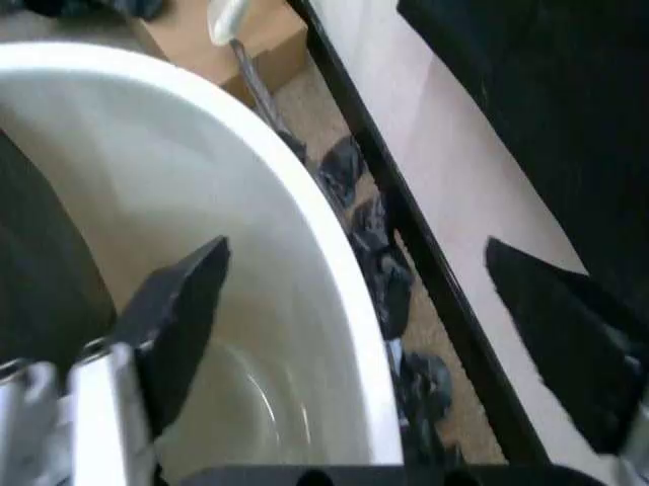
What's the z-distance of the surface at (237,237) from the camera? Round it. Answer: Depth: 0.17 metres.
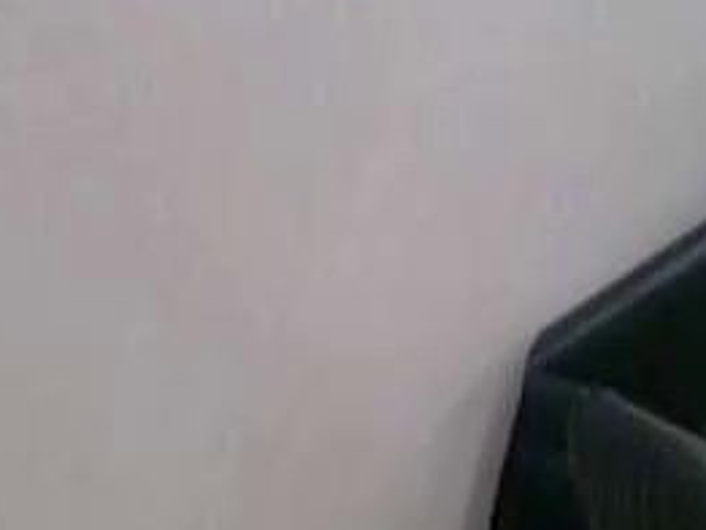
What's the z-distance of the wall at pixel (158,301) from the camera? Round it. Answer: Depth: 0.40 metres.
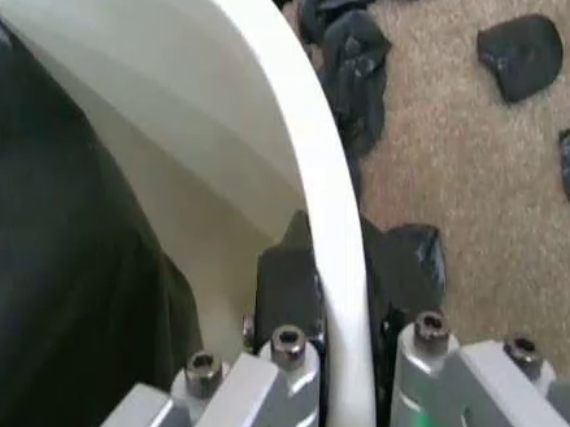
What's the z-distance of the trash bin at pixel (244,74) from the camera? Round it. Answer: Depth: 0.15 metres.
